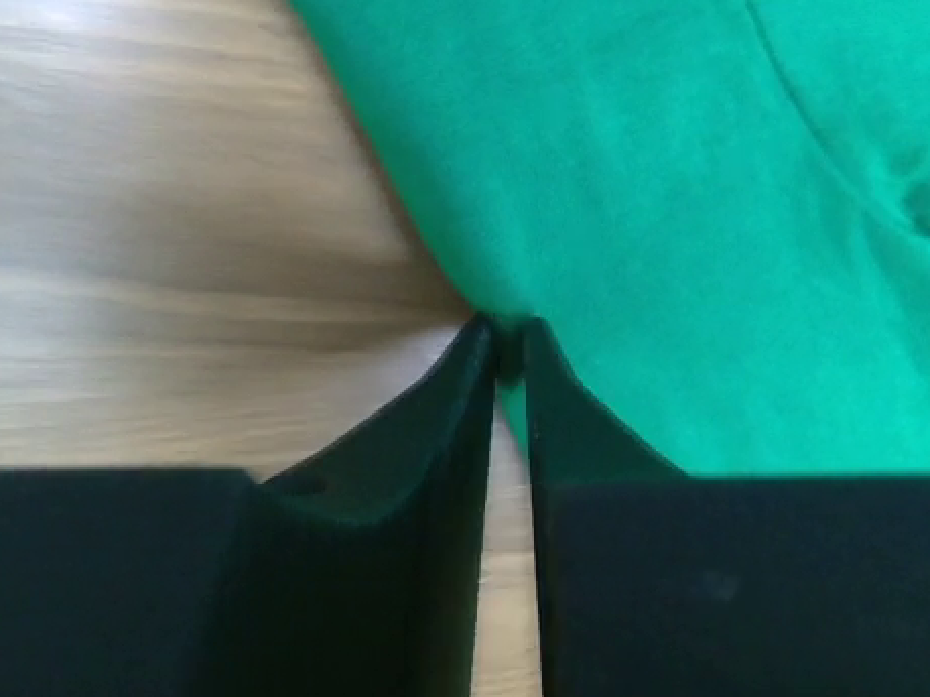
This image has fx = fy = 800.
Query: Please report the left/right offset of the green fabric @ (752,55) from the gripper. (in centimetres)
Result: right: 5.1
